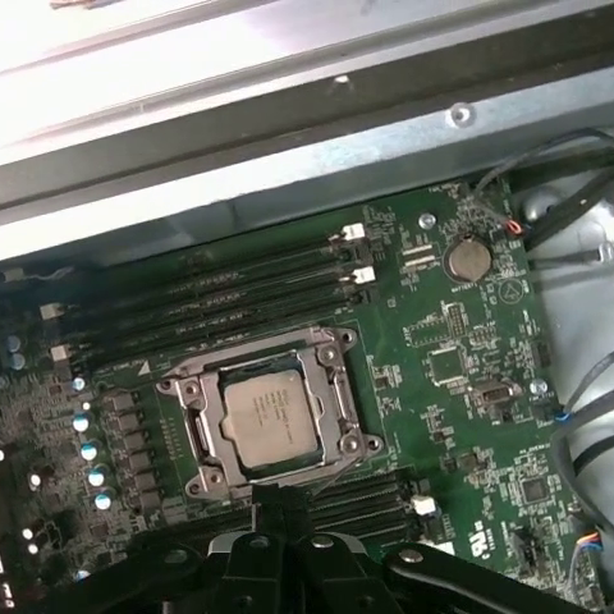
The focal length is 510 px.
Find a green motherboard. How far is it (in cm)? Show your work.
Pixel: (356, 352)
Opposite edges: (5, 473), (549, 382)
Size in the image = √((549 - 5)² + (473 - 382)²) = 552 px
True size ≈ 28.4 cm
Depth = focal length × true size / size in the image = 510 × 28.4 / 552 = 26.2 cm
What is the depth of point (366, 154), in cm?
10.5
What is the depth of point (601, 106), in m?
0.107
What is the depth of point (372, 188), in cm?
23.2
